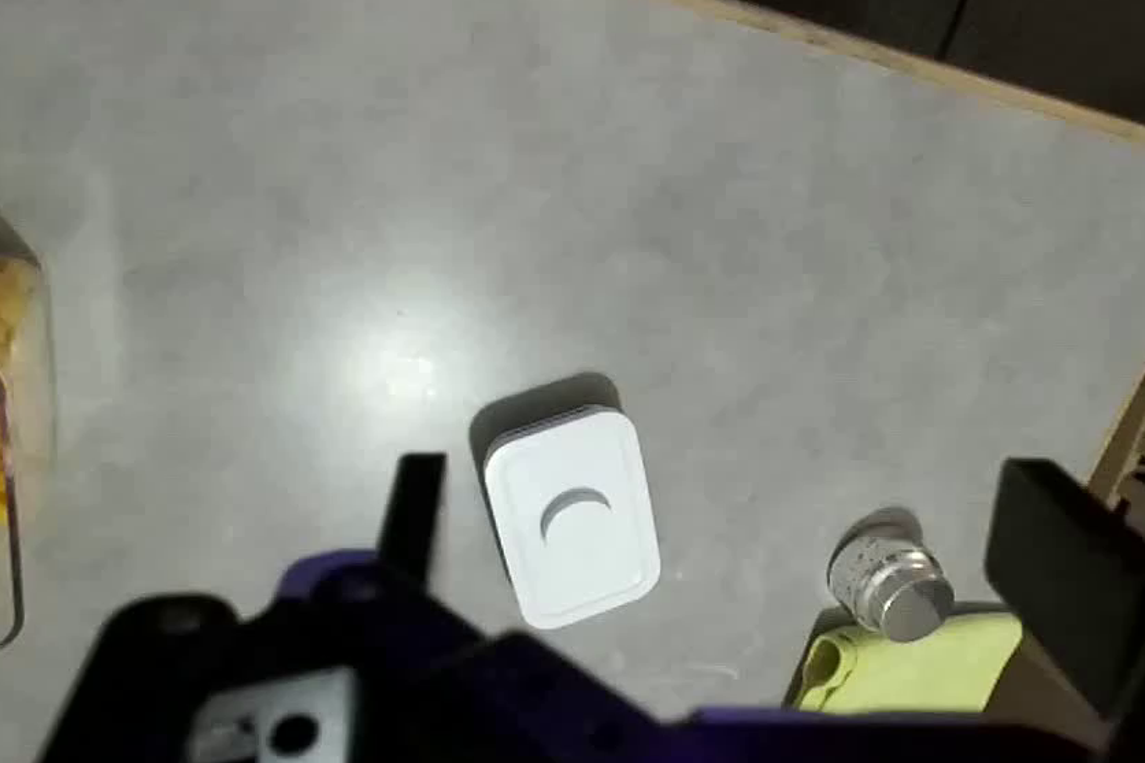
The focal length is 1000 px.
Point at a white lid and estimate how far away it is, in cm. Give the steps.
Location: (567, 484)
Edge pixels: (499, 538), (648, 495)
Span in pixels = √((648 - 499)² + (538 - 495)²) = 155 px
Real span ≈ 10.5 cm
Distance from the camera = focal length · real span / span in pixels = 1000 · 10.5 / 155 = 67.7 cm
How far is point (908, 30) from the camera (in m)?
1.52
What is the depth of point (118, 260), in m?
0.56
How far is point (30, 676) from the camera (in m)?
0.66
